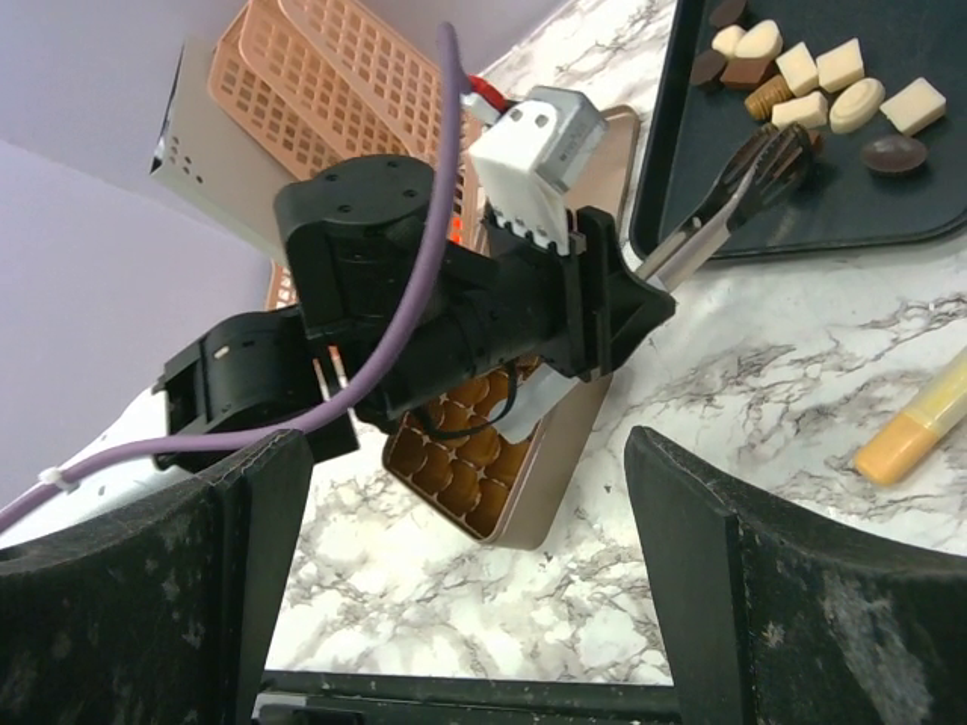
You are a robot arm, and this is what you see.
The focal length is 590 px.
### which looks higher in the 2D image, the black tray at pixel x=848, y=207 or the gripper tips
the black tray at pixel x=848, y=207

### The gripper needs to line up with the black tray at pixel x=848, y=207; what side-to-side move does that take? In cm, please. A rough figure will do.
right: 25

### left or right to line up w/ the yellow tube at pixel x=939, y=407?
right

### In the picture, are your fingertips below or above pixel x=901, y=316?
below

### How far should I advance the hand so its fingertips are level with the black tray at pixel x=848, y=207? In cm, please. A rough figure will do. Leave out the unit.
26

